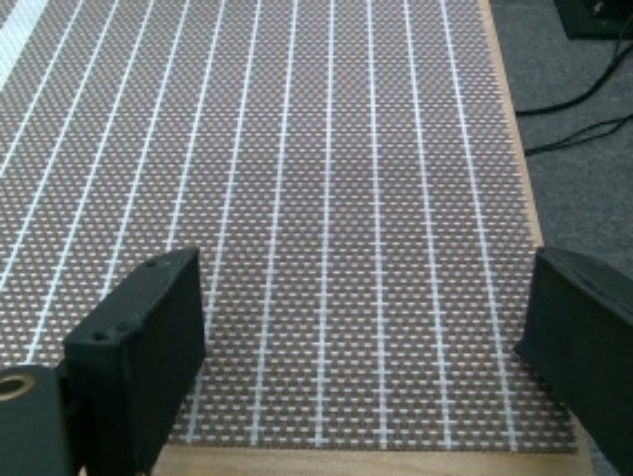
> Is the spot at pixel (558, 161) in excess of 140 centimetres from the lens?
No
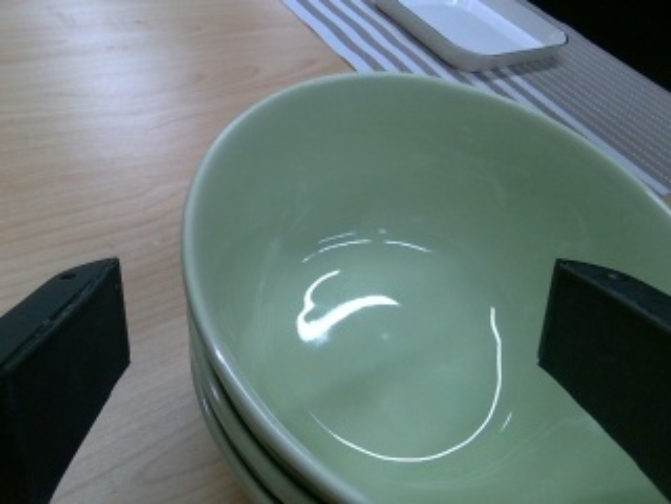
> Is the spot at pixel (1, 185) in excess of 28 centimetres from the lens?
No
